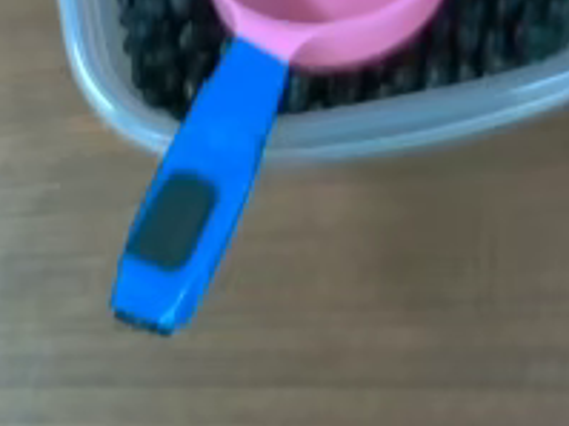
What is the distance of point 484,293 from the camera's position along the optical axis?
1.076 feet

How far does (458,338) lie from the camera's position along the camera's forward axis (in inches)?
12.89

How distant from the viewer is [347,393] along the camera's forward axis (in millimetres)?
328

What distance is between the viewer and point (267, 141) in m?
0.261

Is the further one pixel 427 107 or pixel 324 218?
pixel 324 218

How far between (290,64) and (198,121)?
0.038 m

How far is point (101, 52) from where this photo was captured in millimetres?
269

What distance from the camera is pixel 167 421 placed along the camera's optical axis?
32.9cm

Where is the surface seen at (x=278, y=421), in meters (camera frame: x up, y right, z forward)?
(-0.072, -0.003, 0.328)

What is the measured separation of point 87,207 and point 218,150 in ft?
0.340

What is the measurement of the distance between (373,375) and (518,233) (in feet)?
0.217

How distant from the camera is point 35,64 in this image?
1.116 feet

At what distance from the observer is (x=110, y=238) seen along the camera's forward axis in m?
0.335

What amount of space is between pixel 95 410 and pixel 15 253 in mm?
65

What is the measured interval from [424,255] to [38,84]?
150 mm

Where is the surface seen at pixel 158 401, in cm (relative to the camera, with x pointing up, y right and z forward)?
(-6.7, -4.5, 33.0)

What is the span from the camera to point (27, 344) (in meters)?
0.333

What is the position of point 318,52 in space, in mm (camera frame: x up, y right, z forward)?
(45, 8, 269)

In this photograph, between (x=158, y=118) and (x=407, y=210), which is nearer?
(x=158, y=118)

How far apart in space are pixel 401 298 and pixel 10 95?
0.520 feet
